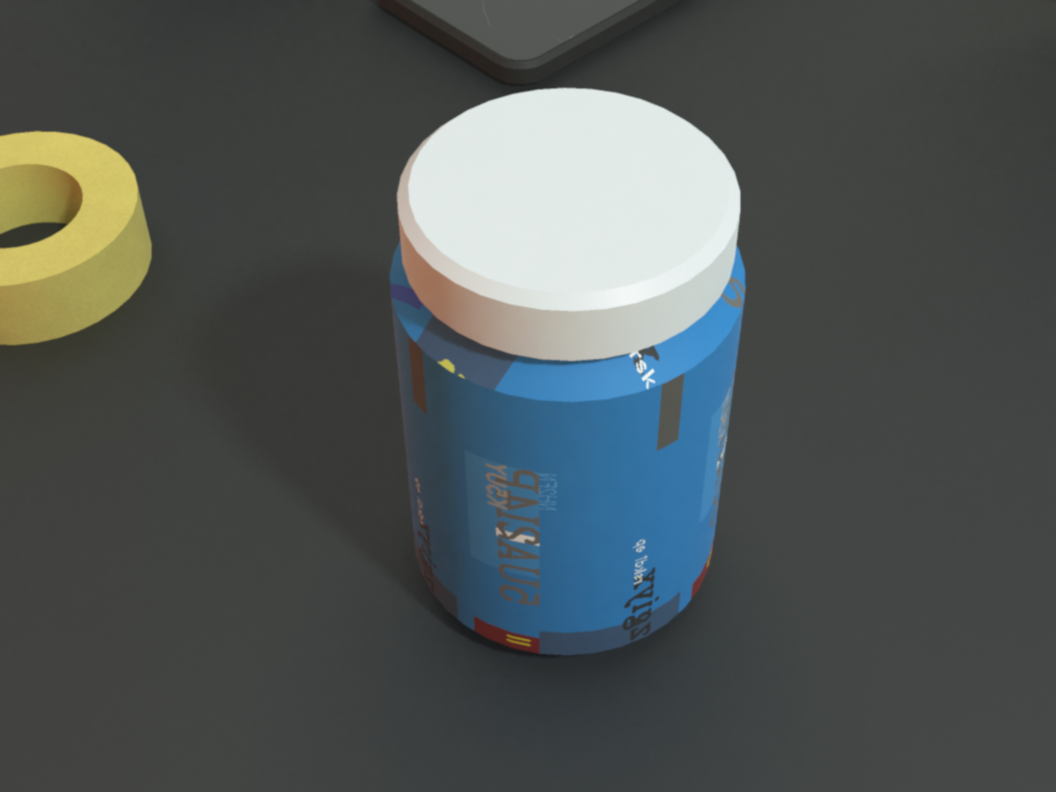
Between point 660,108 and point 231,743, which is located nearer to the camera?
point 660,108

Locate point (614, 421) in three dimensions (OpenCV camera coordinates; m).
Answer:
(0.014, 0.004, 0.261)

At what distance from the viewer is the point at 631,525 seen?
284 mm

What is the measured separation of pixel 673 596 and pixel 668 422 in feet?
0.179

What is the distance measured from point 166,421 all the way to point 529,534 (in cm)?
11.5

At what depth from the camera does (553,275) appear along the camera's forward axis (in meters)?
0.248

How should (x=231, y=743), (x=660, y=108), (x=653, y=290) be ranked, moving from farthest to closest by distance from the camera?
(x=231, y=743)
(x=660, y=108)
(x=653, y=290)

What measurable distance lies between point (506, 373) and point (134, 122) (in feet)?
0.727

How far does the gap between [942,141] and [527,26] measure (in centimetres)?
12.1

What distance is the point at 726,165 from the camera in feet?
0.878

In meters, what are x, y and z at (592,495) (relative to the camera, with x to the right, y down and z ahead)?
(0.011, 0.017, 0.275)

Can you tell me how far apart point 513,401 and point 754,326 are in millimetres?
136

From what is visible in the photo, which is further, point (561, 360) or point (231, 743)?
point (231, 743)

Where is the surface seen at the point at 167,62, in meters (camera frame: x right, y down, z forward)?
(-0.105, -0.097, 0.458)

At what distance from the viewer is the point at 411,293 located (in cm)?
27.0

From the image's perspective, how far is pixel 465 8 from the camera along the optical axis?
1.515 feet

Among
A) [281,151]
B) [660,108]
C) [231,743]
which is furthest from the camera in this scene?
[281,151]

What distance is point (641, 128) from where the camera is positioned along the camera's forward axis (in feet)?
0.898

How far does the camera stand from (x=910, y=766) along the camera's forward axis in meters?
0.299

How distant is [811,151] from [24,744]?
252mm

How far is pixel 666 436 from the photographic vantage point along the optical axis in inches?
10.64

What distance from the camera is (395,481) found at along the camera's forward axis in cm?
34.8
